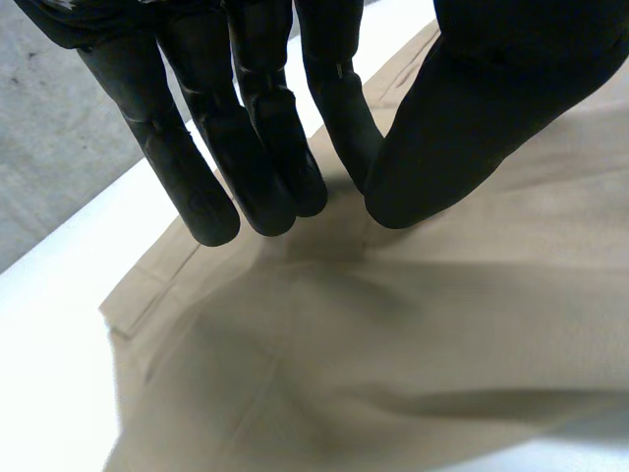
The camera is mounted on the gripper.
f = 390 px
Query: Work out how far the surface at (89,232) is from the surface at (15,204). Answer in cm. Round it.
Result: 13 cm.
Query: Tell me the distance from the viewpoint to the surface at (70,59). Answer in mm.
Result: 489 mm.
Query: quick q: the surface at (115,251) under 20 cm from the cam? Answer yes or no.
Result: No.
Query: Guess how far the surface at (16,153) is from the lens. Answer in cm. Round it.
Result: 44 cm.
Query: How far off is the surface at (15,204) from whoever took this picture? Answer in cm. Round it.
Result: 44 cm.
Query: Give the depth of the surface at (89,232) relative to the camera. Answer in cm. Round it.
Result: 39 cm.
